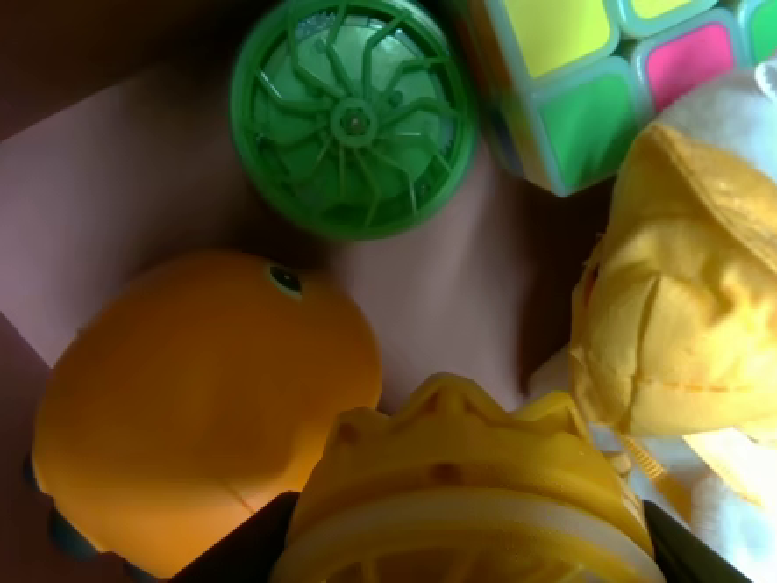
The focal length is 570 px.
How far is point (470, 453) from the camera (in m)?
0.067
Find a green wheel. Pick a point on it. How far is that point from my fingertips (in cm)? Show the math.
Where the fingertips would meet: pixel (462, 520), depth ≈ 9.5 cm
Green wheel: pixel (351, 104), depth ≈ 11.2 cm
Ahead = object depth - fingertip depth = 11.2 - 9.5 = 1.7 cm
Right of the fingertips ≈ -2.2 cm
Down from the fingertips ≈ -7.6 cm
Distance = √(ahead² + right² + down²) = √(1.7² + (-2.2)² + (-7.6)²) = 8.1 cm
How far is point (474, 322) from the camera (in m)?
0.163
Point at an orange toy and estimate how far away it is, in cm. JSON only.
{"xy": [211, 374], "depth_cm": 10.1}
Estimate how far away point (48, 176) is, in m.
0.133
